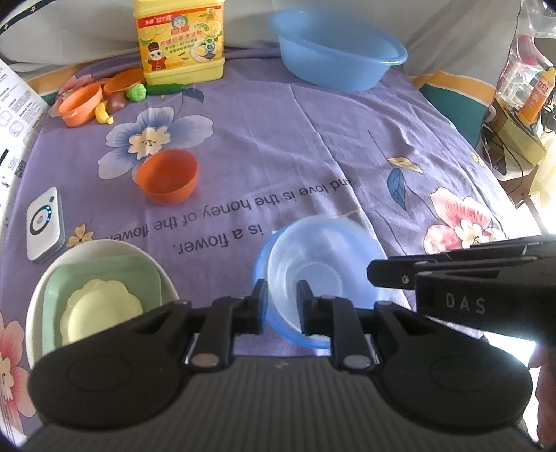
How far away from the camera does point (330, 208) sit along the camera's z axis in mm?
273

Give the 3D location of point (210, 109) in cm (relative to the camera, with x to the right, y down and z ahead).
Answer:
(-10.6, -17.3, 35.7)

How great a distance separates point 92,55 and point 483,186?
2.565 ft

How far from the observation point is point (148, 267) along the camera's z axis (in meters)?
0.20

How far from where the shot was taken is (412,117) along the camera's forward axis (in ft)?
1.33

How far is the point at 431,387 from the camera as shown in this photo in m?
0.04

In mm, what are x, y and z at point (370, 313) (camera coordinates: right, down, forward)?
(35, 35, 91)

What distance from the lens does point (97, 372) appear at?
45mm

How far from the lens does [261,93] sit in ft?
1.28

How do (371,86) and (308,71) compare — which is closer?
(308,71)

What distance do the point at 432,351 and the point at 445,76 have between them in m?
0.73

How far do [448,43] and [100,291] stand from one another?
2.811 feet

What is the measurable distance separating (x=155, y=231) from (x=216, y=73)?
1.054 ft

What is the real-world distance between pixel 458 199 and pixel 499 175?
0.34m

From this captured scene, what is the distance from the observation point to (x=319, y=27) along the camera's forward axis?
45.8cm

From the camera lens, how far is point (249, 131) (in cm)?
33.4

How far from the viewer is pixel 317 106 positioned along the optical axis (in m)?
0.38

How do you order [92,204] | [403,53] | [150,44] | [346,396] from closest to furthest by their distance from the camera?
[346,396], [92,204], [150,44], [403,53]

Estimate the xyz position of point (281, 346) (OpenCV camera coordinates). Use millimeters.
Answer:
(1, 101, 194)

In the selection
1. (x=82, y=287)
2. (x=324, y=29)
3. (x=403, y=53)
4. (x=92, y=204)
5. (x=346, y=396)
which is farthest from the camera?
(x=324, y=29)

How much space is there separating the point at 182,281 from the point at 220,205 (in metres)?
0.09

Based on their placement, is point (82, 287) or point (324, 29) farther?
point (324, 29)

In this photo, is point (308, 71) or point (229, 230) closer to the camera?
point (229, 230)
